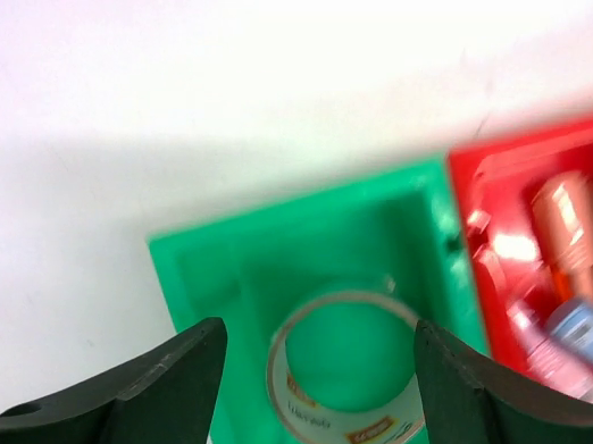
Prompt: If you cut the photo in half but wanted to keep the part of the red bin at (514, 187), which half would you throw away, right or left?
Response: left

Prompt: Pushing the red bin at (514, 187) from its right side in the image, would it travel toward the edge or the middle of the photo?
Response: the middle

